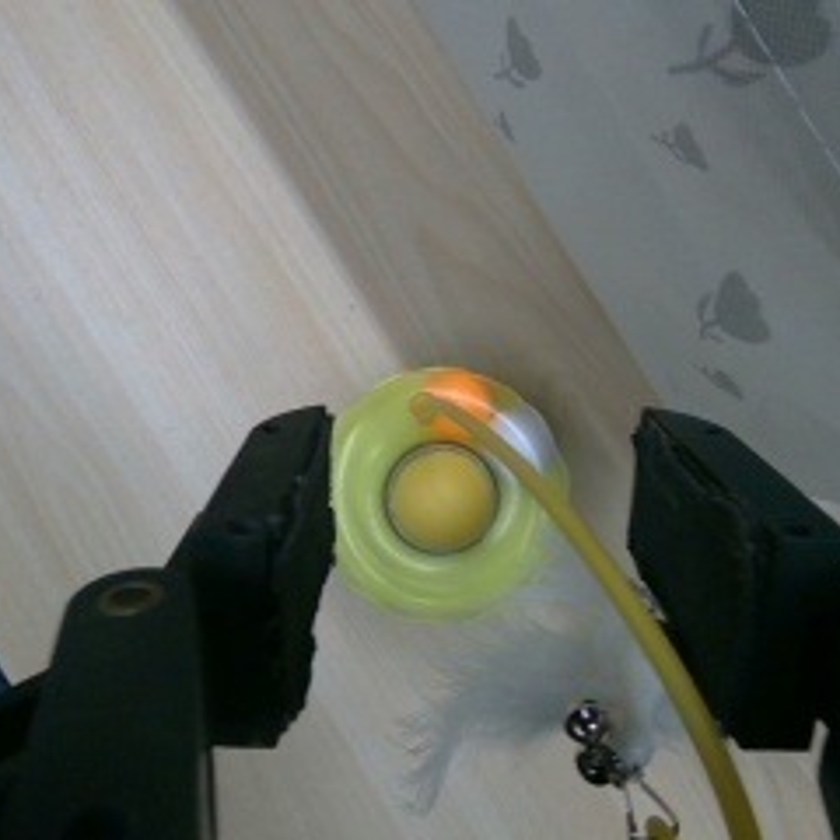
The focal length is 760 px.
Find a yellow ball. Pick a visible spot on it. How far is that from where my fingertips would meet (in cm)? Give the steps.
Where the fingertips would meet: pixel (475, 463), depth ≈ 11.2 cm
Yellow ball: pixel (439, 488), depth ≈ 24.3 cm
Ahead = object depth - fingertip depth = 24.3 - 11.2 = 13.1 cm
Right of the fingertips ≈ -0.1 cm
Down from the fingertips ≈ 1.5 cm
Straight-line distance = √(ahead² + right² + down²) = √(13.1² + (-0.1)² + 1.5²) = 13.2 cm
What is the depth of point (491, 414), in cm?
24.9
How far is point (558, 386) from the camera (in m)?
0.301
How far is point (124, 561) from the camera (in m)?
0.310
